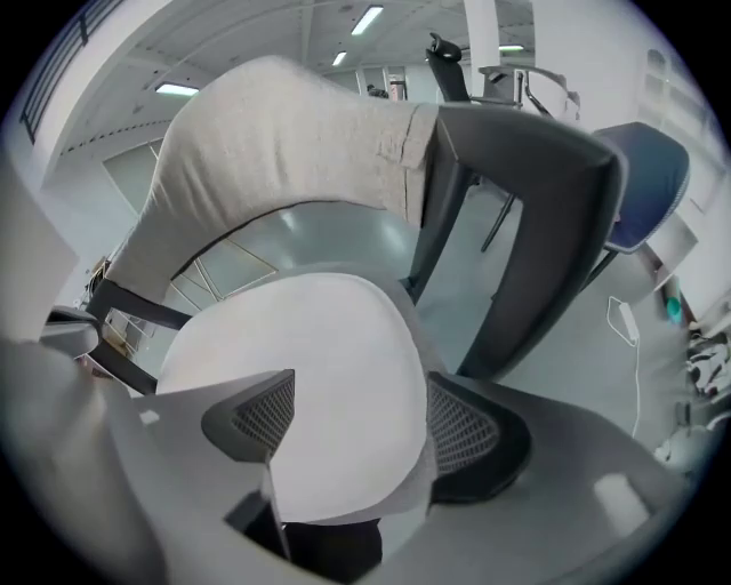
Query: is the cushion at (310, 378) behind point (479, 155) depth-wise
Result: yes
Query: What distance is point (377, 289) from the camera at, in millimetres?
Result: 222mm, roughly.
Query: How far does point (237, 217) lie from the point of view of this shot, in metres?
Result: I'd say 0.264m.
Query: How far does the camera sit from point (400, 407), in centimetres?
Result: It's roughly 15.8cm from the lens.
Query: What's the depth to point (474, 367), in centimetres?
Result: Close to 13.0cm.
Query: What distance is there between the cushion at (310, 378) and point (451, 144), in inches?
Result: That's roughly 10.2in.
